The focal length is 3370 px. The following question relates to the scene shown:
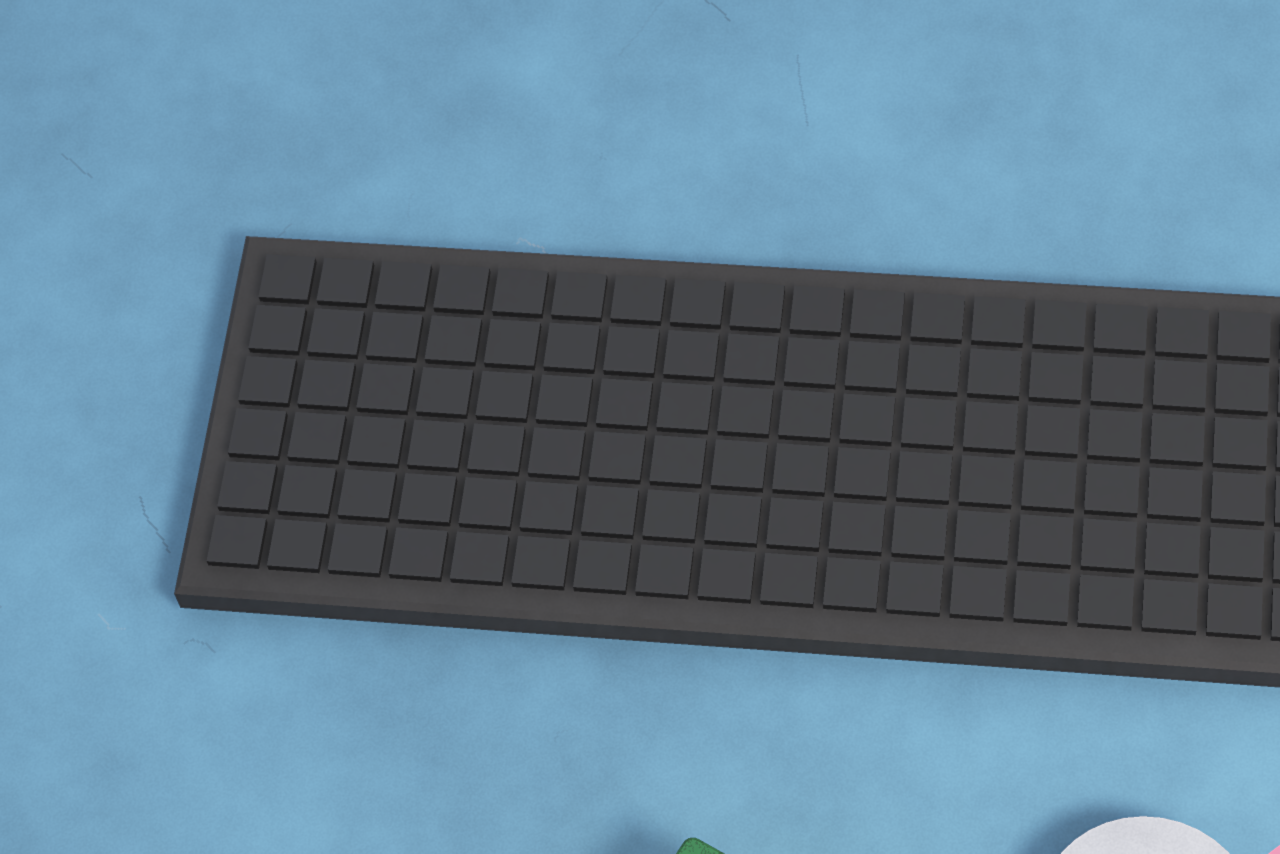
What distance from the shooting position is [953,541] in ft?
3.354

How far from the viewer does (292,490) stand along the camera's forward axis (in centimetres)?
104.5

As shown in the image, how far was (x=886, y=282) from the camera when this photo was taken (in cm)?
106.9

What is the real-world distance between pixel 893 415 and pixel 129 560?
0.243 m

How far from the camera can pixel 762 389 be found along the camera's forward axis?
3.444 ft

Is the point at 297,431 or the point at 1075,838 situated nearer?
the point at 1075,838

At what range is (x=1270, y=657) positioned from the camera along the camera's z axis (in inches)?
39.21

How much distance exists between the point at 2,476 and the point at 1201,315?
0.383 metres

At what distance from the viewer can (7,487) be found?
1.073 meters

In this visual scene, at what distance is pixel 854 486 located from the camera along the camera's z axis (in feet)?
3.382

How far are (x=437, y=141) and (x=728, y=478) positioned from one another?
0.171m

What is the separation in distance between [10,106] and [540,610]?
0.276 metres

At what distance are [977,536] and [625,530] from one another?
10.7 cm

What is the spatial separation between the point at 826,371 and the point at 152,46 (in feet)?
0.890

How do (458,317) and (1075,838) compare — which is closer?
(1075,838)

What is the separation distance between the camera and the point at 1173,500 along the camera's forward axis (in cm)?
102.0

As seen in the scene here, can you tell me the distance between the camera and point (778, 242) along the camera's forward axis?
3.593 feet

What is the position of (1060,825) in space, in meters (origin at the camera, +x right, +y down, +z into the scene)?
(0.124, 0.117, 0.990)

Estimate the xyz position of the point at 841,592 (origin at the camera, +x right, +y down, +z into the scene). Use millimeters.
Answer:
(61, 50, 1014)

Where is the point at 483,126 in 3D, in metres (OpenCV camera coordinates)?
(-0.052, -0.100, 1.126)
